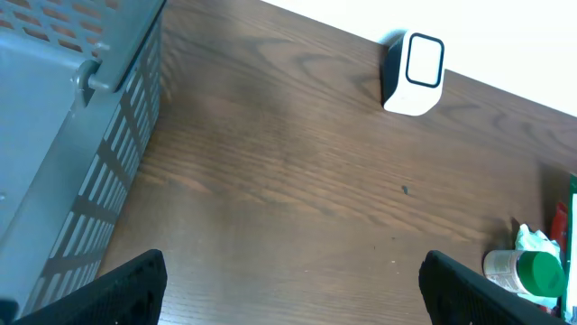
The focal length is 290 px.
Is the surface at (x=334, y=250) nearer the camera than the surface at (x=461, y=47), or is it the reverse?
the surface at (x=334, y=250)

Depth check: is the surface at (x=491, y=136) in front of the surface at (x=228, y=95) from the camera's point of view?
nope

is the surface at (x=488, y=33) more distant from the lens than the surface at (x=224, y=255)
yep

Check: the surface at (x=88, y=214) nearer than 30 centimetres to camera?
yep

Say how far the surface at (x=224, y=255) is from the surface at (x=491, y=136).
57.4 centimetres

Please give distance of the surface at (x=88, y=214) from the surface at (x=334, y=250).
32.1 centimetres

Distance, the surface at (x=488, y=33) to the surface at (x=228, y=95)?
46.7 centimetres

